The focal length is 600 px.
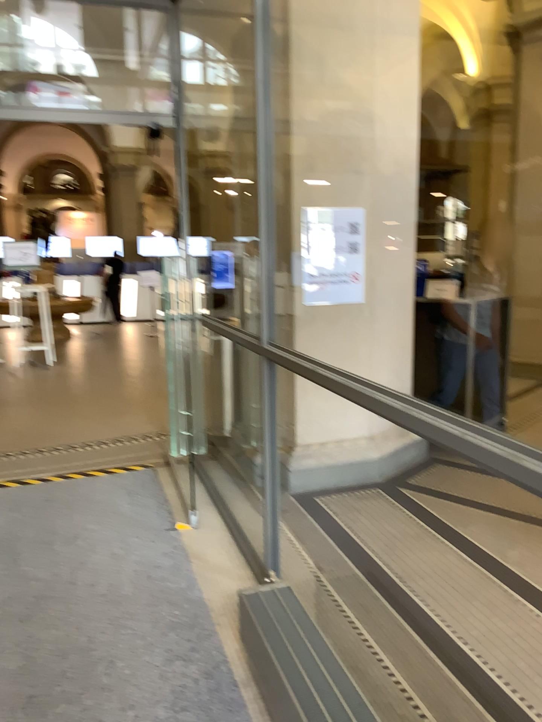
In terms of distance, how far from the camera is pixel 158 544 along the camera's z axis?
3193 millimetres

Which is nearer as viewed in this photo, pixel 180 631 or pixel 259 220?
pixel 180 631

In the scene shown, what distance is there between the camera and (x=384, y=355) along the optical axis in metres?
4.25

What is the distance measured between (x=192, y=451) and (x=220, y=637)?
50.7 inches

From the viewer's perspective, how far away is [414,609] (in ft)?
7.86

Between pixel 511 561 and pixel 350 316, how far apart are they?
1.76m

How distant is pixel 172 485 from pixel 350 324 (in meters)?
1.55

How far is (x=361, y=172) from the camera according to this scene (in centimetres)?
385

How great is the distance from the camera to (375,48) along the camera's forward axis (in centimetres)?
377

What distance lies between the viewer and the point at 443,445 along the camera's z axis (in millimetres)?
1272

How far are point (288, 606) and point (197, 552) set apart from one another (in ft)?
3.68

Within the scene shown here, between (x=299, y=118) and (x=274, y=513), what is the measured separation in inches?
94.8

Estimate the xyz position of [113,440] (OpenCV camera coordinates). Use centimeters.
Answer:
(-129, 66, 486)

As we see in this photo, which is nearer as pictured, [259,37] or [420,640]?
[420,640]

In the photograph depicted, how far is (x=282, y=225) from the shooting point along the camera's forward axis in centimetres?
391

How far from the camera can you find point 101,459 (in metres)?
4.55

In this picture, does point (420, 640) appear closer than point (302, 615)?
No

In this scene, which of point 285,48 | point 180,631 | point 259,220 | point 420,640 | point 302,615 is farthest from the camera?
point 285,48

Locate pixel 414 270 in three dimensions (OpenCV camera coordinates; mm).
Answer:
(1068, -659, 4488)

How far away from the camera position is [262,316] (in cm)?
260

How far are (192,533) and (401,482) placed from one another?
152cm

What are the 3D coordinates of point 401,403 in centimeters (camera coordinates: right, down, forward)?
(31, 11, 146)

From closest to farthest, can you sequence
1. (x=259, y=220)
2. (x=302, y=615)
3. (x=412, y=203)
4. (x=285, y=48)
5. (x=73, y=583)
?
(x=302, y=615)
(x=73, y=583)
(x=259, y=220)
(x=285, y=48)
(x=412, y=203)
